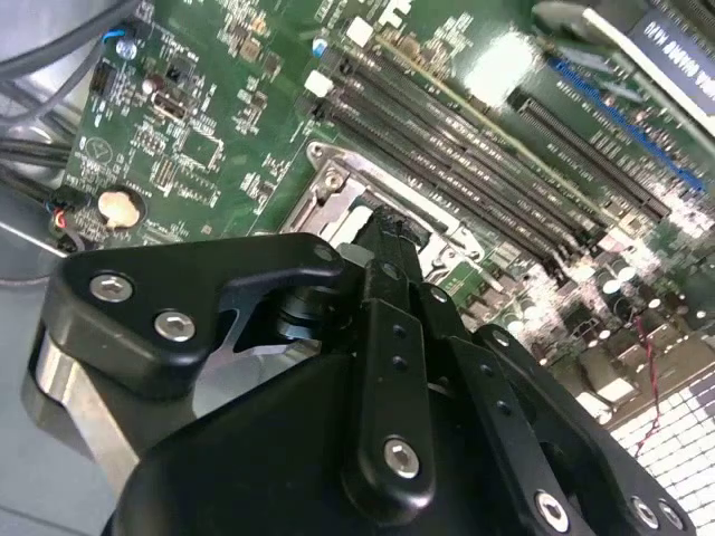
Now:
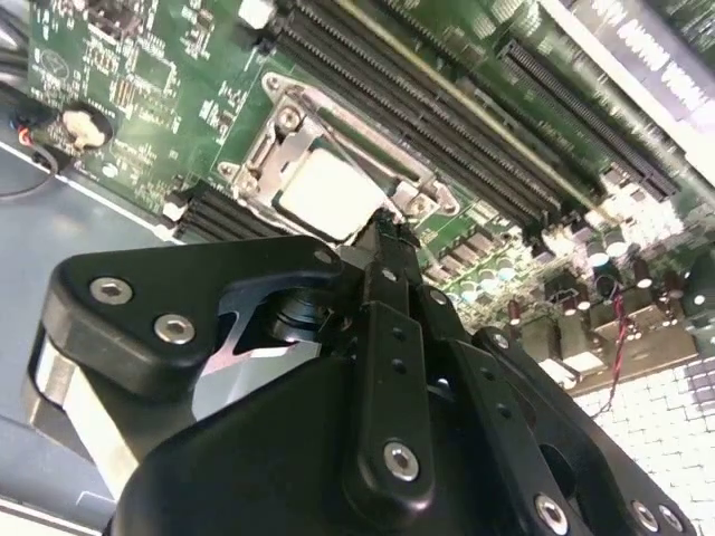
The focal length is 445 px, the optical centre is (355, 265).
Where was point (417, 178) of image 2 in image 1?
[446, 228]
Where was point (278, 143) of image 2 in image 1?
[319, 206]
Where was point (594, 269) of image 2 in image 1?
[607, 298]
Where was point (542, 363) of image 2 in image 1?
[578, 398]
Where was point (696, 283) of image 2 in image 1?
[693, 300]
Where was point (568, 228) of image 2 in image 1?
[586, 256]
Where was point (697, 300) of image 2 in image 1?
[699, 315]
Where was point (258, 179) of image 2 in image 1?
hidden
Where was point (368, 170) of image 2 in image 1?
hidden
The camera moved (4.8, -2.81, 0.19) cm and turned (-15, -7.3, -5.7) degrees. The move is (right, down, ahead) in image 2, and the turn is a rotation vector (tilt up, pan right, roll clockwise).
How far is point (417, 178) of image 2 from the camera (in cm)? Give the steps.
Match in image 1: (446, 228)
Lens distortion: small
Corrected for the turn = (446, 228) rotated by (15, 7.3, 5.7) degrees = (524, 115)
Disparity in x = 524 − 417 = 107 px
Pixels from centre = 524 − 355 = 169 px
Depth = (focal length × move right − pixels from centre × move ahead) ÷ disparity = (445 × 4.8 − 169 × 0.19) ÷ 107 = (2136 − 32.11) ÷ 107 = 2103.89 ÷ 107 = 19.7 cm
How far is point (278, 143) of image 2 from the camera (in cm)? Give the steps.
Match in image 1: (319, 206)
Lens distortion: small
Corrected for the turn = (319, 206) rotated by (15, 7.3, 5.7) degrees = (388, 80)
Disparity in x = 388 − 278 = 110 px
Pixels from centre = 388 − 355 = 33 px
Depth = (focal length × move right − pixels from centre × move ahead) ÷ disparity = (445 × 4.8 − 33 × 0.19) ÷ 110 = (2136 − 6.27) ÷ 110 = 2129.73 ÷ 110 = 19.4 cm
